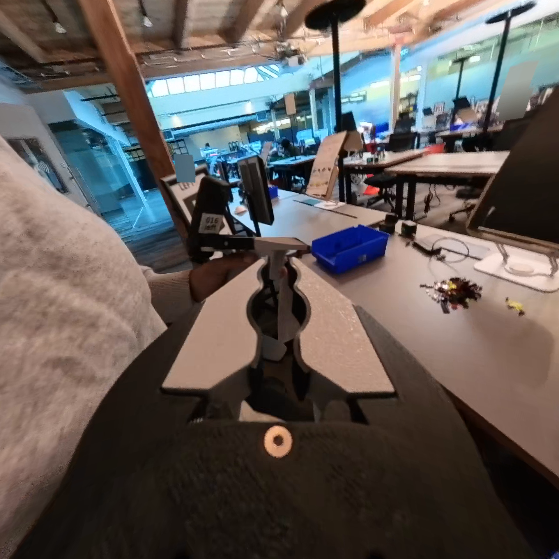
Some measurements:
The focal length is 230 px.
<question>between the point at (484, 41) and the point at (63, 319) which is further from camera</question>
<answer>the point at (484, 41)</answer>
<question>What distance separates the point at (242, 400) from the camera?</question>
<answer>about 7 cm</answer>
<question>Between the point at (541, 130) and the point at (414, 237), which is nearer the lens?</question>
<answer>the point at (541, 130)</answer>
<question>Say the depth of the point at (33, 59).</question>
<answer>about 420 cm</answer>
